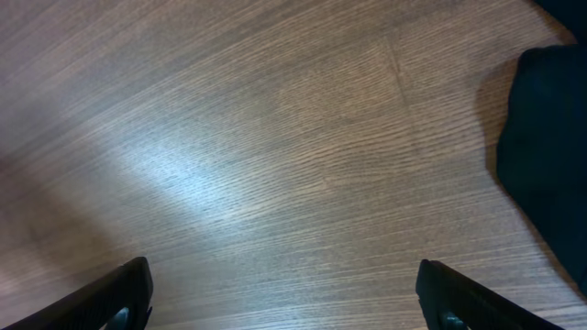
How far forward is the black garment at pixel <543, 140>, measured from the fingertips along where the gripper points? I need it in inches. 4.3
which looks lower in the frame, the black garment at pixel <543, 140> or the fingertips the fingertips
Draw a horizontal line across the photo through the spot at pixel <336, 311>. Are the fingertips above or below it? above
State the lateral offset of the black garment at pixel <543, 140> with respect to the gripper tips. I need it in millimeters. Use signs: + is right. 162
